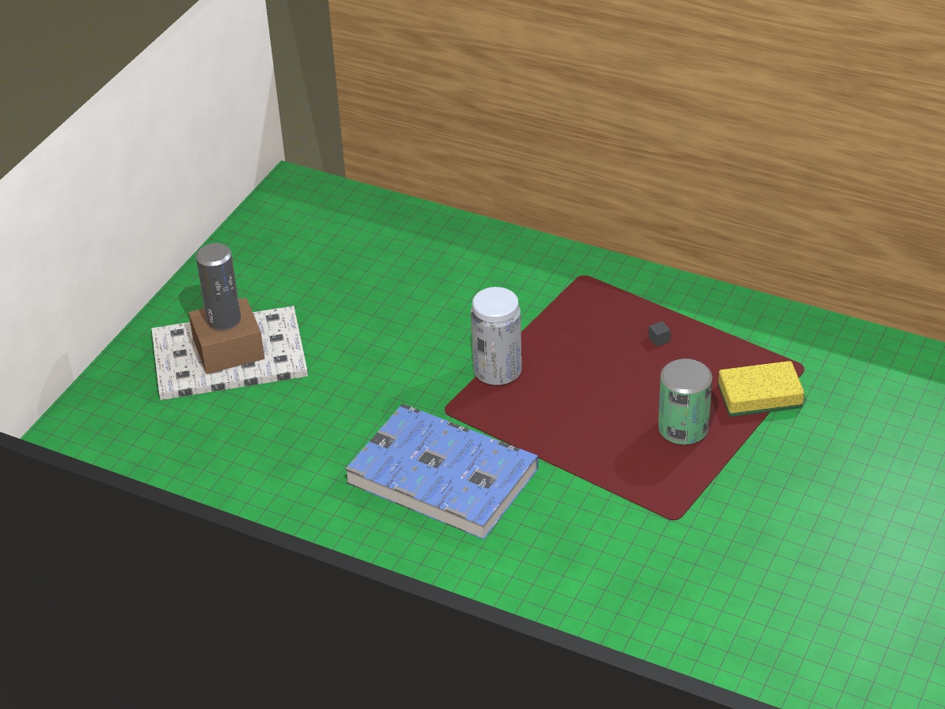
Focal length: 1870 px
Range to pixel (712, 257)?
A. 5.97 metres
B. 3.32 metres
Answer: B. 3.32 metres
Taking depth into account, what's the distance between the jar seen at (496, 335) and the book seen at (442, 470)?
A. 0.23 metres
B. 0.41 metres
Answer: A. 0.23 metres
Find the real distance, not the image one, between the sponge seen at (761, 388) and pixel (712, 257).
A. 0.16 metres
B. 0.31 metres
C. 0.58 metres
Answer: C. 0.58 metres
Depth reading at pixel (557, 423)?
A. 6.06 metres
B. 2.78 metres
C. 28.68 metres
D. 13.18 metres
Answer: B. 2.78 metres
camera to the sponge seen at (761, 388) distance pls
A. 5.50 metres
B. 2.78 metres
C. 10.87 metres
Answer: B. 2.78 metres
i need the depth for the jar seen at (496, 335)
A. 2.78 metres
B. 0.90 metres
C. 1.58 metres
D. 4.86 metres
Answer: A. 2.78 metres
